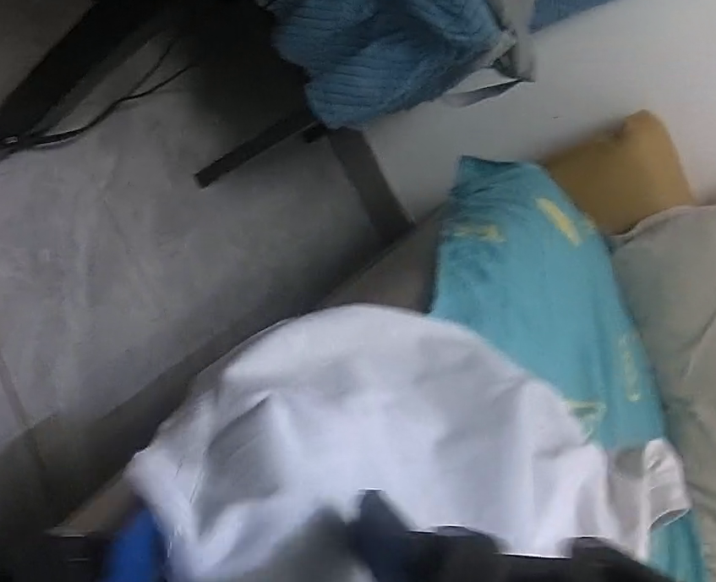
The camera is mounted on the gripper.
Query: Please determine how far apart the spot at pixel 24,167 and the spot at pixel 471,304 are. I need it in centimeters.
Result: 46.2 cm
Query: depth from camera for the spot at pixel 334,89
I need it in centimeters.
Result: 67.8 cm
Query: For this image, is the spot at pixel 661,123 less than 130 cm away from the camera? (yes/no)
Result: Yes
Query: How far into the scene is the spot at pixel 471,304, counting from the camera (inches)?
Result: 14.2 in
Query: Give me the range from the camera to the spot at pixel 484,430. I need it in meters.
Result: 0.226 m
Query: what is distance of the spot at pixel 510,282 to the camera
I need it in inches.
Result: 16.3 in
